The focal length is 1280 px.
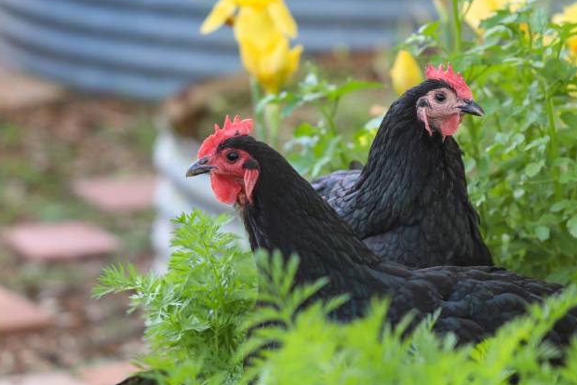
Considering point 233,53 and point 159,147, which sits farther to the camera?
point 233,53

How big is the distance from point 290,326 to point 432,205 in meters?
0.83

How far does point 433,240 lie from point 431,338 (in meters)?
0.78

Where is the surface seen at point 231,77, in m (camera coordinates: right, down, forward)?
(-0.21, -0.41, 4.58)

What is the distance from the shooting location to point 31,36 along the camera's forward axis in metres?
6.64

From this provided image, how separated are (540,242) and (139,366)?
0.89m

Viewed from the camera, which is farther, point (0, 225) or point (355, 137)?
point (0, 225)

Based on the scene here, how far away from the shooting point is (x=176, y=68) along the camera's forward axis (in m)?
6.19

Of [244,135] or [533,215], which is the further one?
[533,215]

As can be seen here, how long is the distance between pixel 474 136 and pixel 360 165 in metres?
0.29

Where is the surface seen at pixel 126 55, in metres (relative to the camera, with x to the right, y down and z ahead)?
(-0.80, -0.68, 6.29)

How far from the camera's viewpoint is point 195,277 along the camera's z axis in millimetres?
1726

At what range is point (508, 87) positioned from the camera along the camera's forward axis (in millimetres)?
2223

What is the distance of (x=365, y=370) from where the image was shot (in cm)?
126

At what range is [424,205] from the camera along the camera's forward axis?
82.3 inches

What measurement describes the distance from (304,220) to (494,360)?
1.70 ft

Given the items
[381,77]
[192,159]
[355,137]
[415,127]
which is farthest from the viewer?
[381,77]

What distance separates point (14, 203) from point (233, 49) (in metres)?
1.39

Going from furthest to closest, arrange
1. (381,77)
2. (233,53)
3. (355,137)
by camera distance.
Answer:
1. (233,53)
2. (381,77)
3. (355,137)

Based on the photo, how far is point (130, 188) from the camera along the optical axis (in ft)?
18.1

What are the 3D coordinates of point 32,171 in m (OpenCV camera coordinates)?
(-1.13, -0.09, 5.57)

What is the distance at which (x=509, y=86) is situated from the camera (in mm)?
2223

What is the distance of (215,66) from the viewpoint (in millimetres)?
6089
